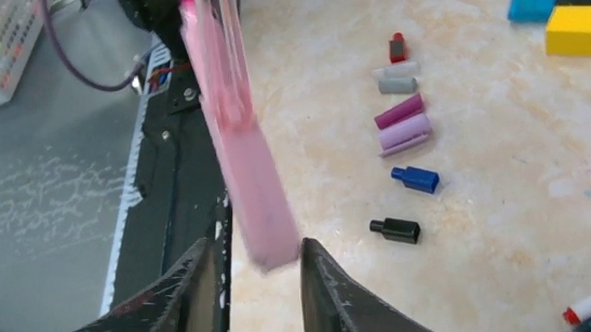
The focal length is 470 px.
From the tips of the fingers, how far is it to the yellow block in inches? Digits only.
12.2
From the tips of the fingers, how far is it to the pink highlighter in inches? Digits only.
2.6
